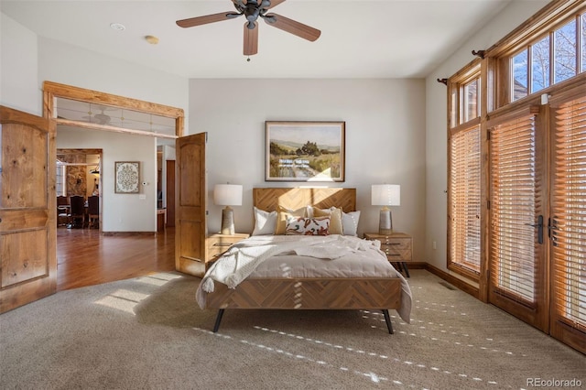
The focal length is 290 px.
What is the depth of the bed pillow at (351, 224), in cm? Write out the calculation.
Edges: (353, 211), (353, 236)
Real span ≈ 37.4 cm
Apparent span = 236 − 211 = 25 px
Depth = focal length × real span / apparent span = 290 × 37.4 / 25 = 433.8 cm
